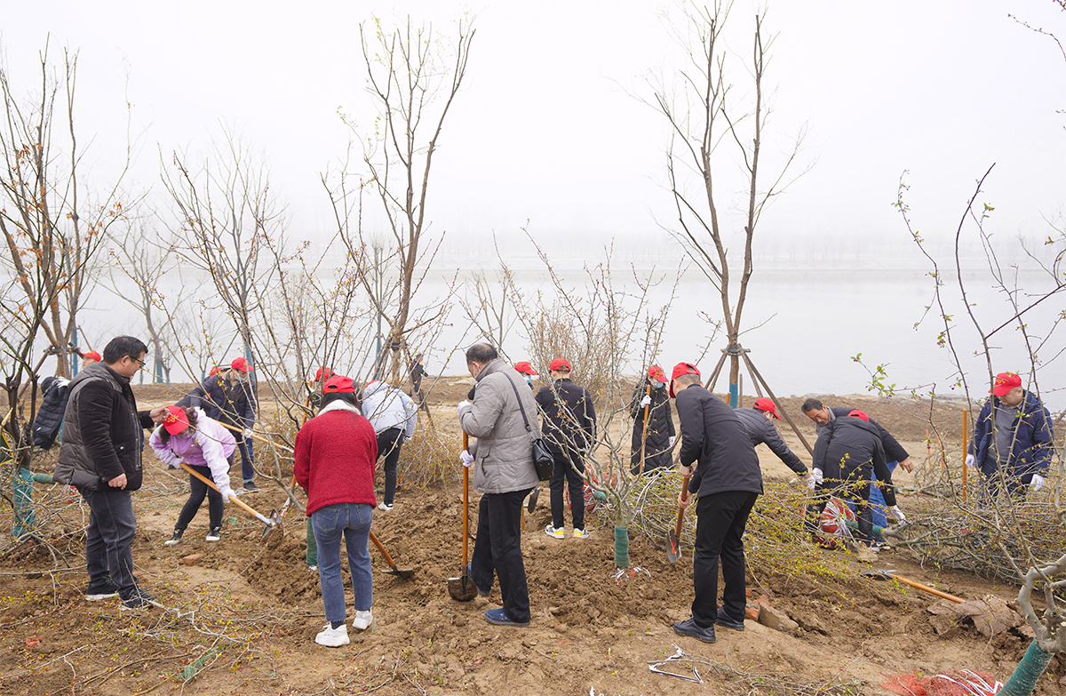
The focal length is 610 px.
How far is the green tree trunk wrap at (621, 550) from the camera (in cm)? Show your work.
Edges: (620, 526), (622, 569)
Real span ≈ 31.8 cm
Span in the image = √((622 − 620)² + (569 − 526)²) = 43 px
Depth = focal length × real span ÷ span in the image = 610 × 31.8 ÷ 43 = 451.1 cm
